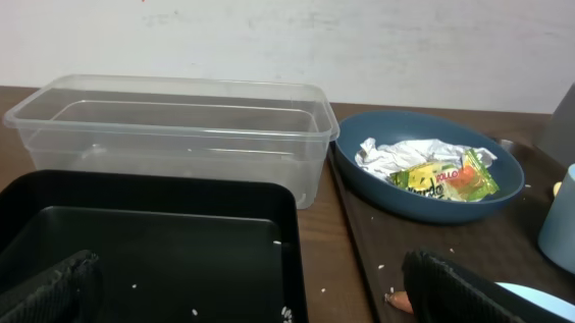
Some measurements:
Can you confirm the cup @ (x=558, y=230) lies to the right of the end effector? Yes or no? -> yes
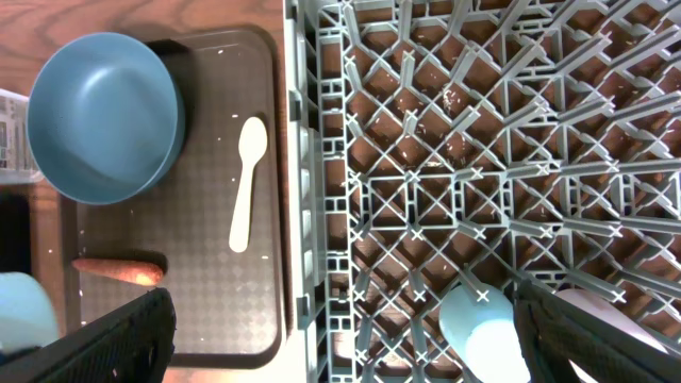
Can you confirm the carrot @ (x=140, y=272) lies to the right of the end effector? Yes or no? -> no
